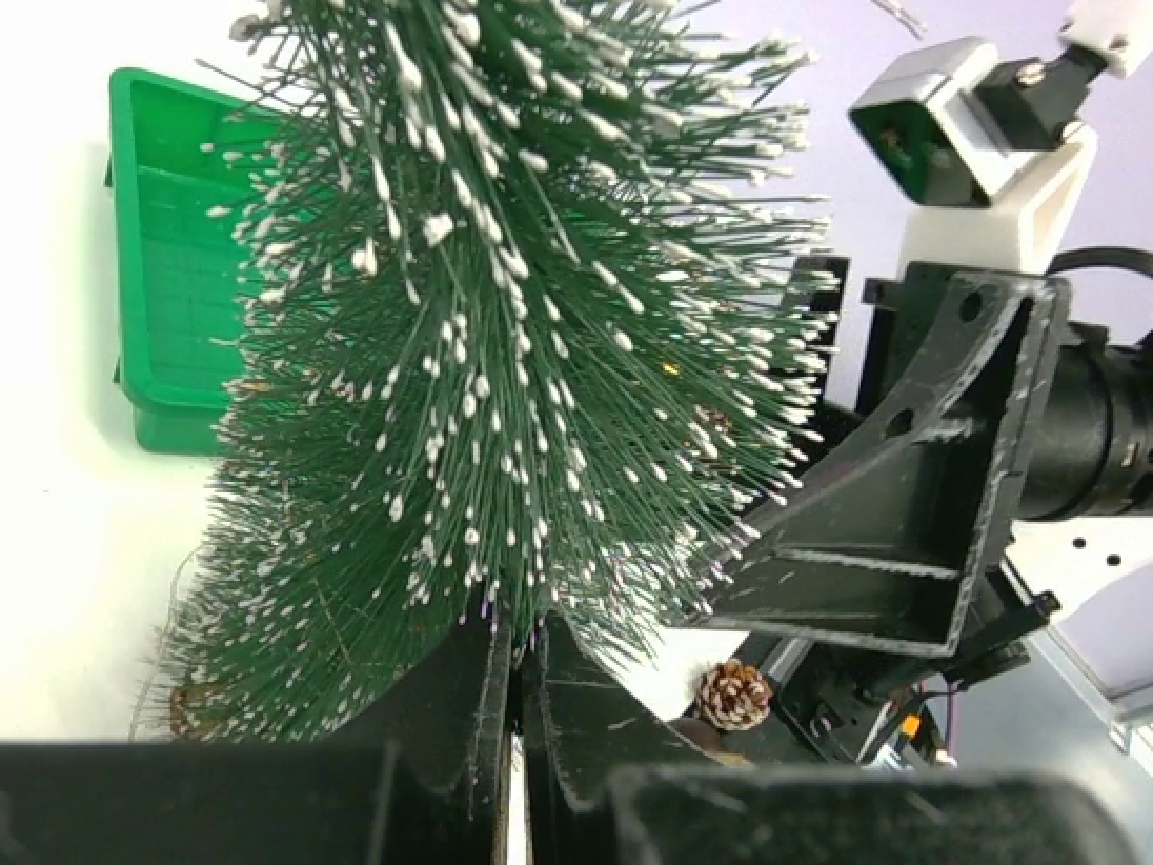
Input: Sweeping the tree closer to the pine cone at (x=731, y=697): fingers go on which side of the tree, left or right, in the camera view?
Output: left
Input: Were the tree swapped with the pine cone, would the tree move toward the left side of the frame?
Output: no
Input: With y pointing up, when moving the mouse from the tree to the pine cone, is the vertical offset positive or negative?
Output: negative
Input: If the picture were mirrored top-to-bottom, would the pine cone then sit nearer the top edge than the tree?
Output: yes
